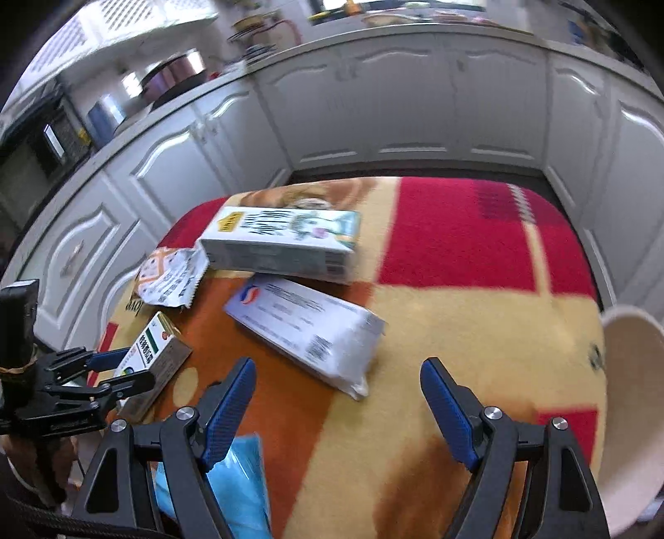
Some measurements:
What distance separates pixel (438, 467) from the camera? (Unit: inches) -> 4.2 in.
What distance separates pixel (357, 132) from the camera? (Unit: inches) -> 42.9 in.
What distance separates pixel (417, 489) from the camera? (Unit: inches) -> 4.0 in.
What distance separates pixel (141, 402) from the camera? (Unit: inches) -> 6.6 in.
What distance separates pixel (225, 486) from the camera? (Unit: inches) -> 3.8 in.
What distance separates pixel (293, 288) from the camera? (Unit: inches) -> 7.0 in.
